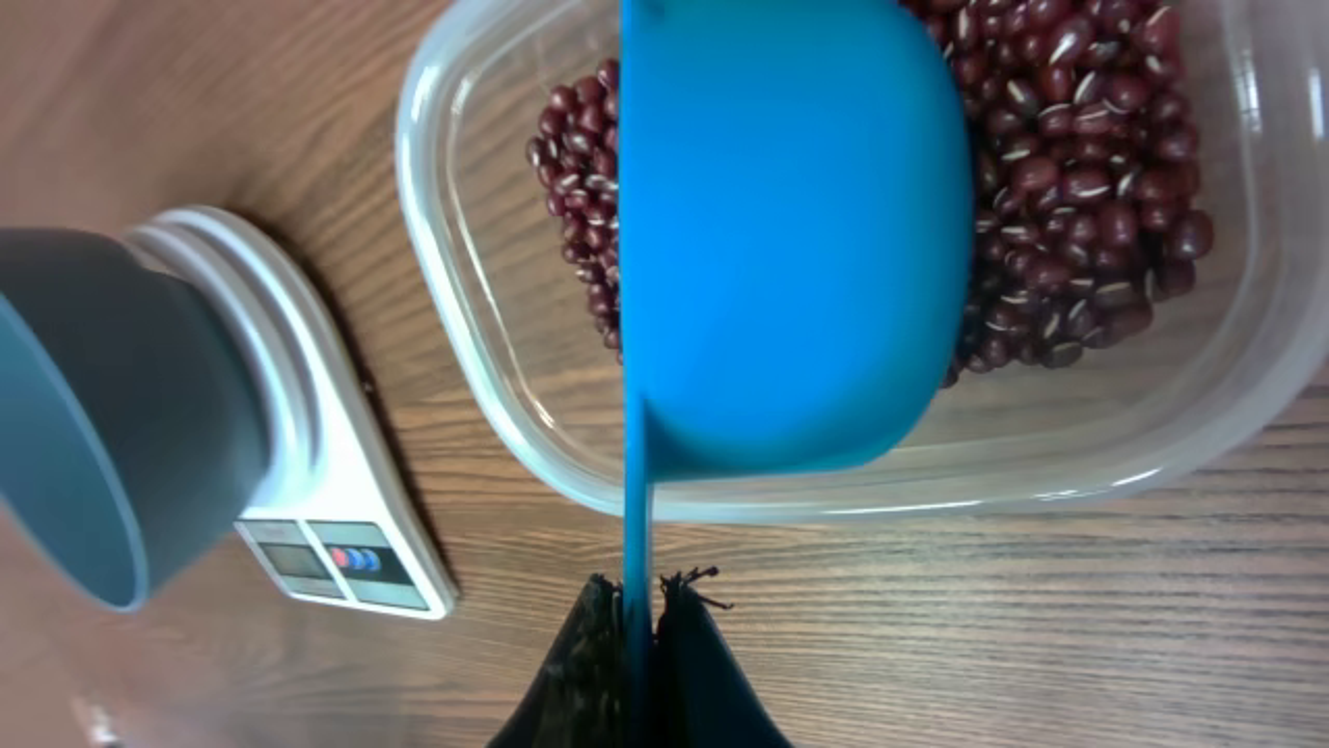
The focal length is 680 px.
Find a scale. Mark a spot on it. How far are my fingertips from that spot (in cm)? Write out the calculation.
Where the fingertips would meet: at (657, 618), depth ≈ 9.5 cm
Scale: at (329, 528), depth ≈ 34.0 cm
Ahead = object depth − fingertip depth = 34.0 − 9.5 = 24.5 cm
Right of the fingertips ≈ -16.7 cm
Down from the fingertips ≈ 4.5 cm
Distance = √(ahead² + right² + down²) = √(24.5² + (-16.7)² + 4.5²) = 30.0 cm
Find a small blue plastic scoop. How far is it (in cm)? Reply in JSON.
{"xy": [796, 204], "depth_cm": 9.5}
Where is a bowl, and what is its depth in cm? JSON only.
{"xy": [1031, 439], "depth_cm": 17.5}
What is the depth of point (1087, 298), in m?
0.12
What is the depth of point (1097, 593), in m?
0.18
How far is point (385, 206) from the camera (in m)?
0.27
